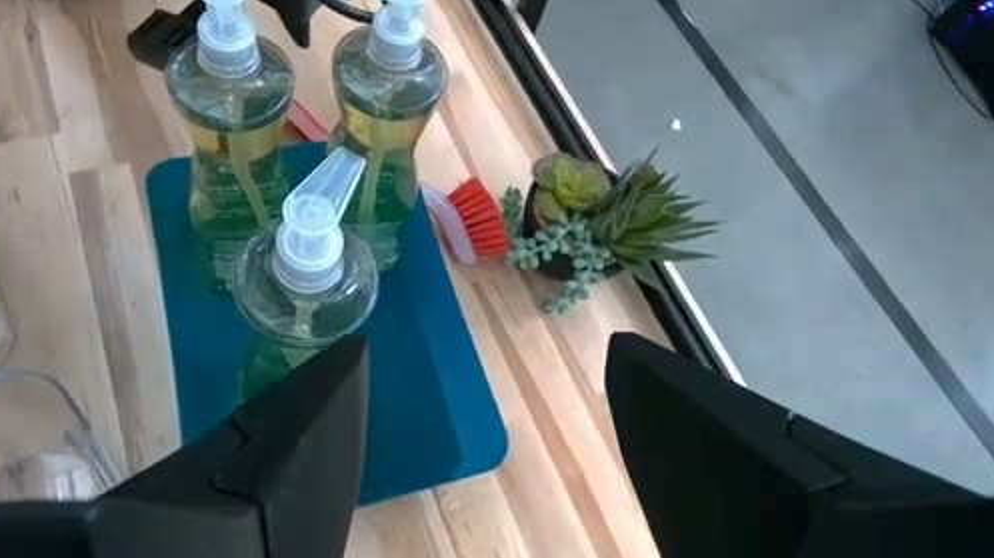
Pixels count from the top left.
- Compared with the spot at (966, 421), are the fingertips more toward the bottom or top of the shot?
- Top
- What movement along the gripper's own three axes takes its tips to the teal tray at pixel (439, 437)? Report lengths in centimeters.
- Left: 1.0 centimetres, down: 22.7 centimetres and forward: 27.8 centimetres
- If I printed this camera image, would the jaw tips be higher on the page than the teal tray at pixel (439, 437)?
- Yes
